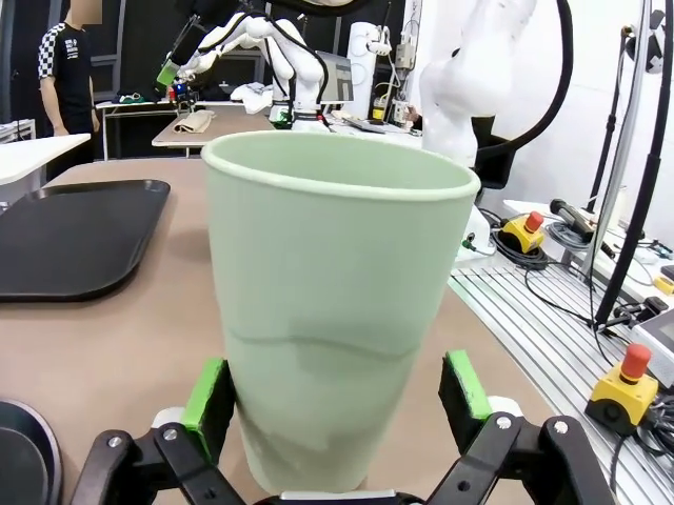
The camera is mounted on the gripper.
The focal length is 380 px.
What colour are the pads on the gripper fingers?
Bright green
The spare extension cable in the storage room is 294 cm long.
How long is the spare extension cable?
The spare extension cable is 294 cm long.
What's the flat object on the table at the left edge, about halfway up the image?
A black serving tray
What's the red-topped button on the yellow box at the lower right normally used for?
Emergency stopping the machine
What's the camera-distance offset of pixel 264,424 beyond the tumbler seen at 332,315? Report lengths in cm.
Around 3.1 cm
